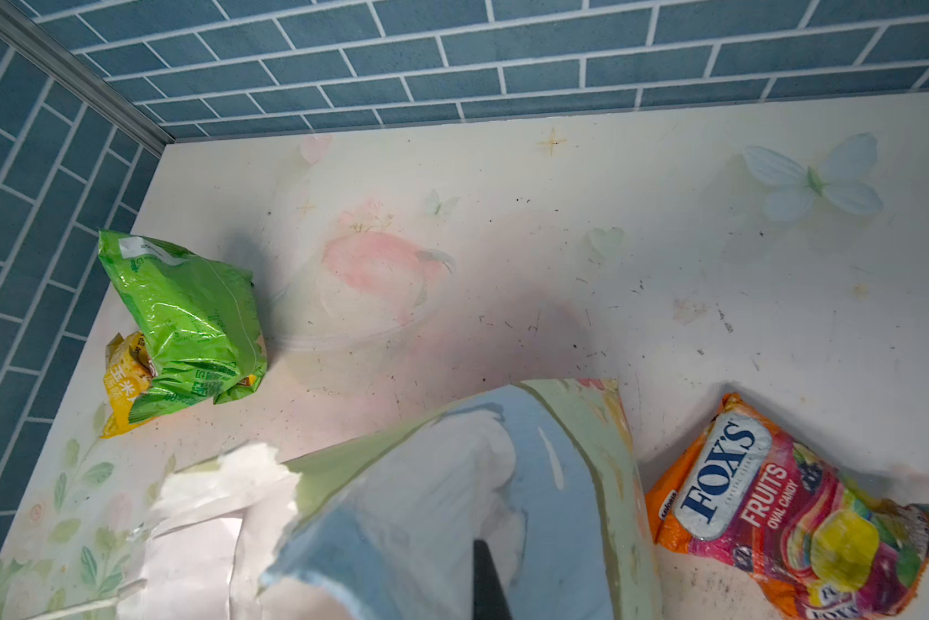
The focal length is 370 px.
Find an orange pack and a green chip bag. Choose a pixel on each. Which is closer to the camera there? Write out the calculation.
Orange pack: pixel (751, 503), depth: about 25.9 cm
Green chip bag: pixel (188, 296), depth: about 37.5 cm
Compare the depths: 25.9 < 37.5
Answer: orange pack
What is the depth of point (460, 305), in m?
0.41
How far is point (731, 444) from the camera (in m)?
0.28
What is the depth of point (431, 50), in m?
0.43
